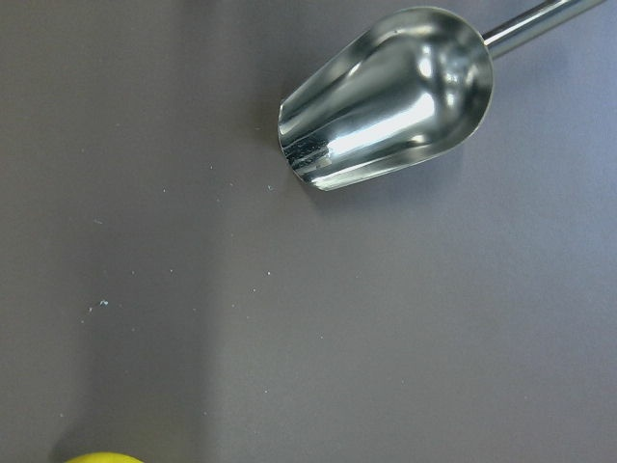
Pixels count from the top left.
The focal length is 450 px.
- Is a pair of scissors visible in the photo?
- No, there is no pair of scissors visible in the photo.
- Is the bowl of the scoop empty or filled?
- The bowl of the scoop is empty.
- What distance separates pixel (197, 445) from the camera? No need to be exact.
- 33 cm.
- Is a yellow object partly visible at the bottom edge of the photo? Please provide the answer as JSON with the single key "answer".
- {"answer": "yes"}
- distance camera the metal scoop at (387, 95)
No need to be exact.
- 31 cm.
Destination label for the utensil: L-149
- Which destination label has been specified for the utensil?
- The specified destination label is L-149.
